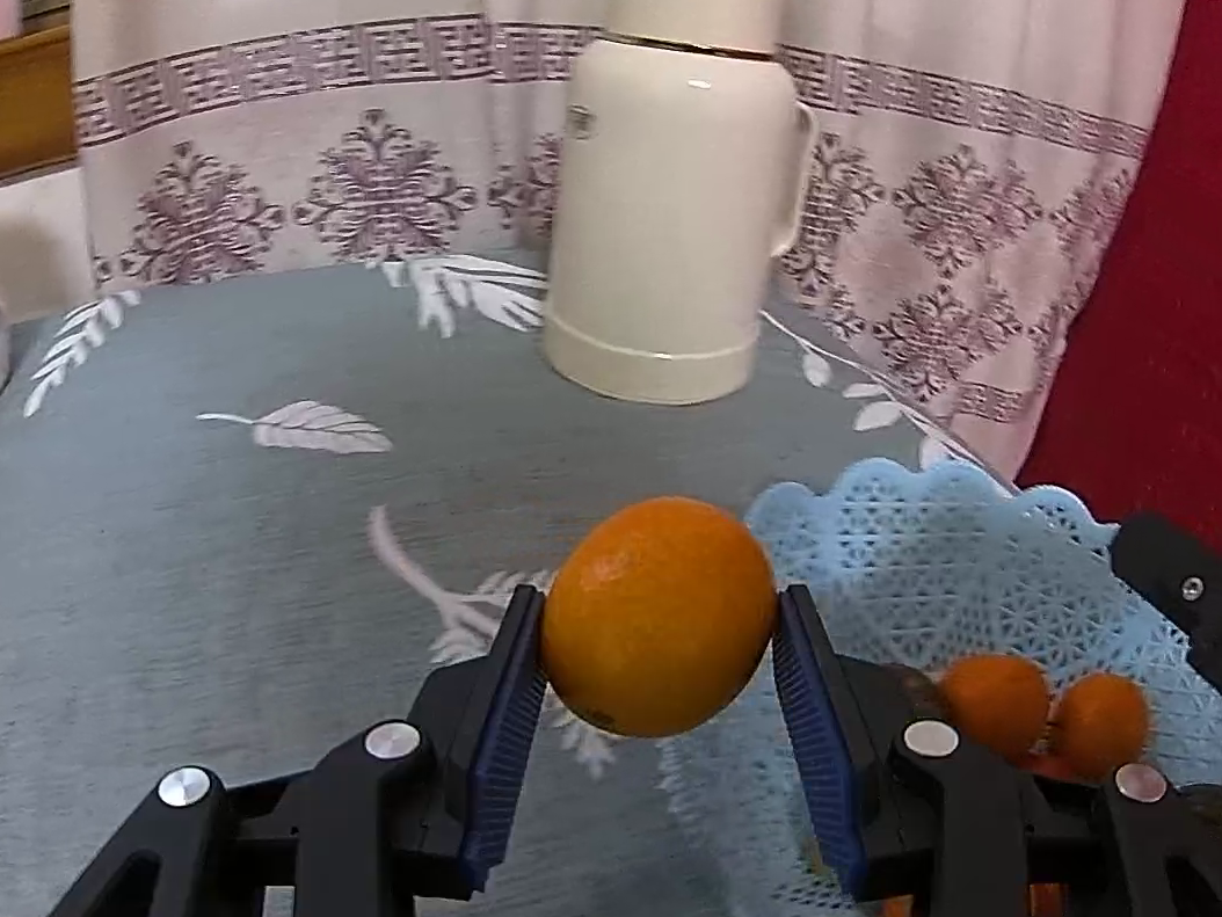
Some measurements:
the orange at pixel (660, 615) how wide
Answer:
4.2 centimetres
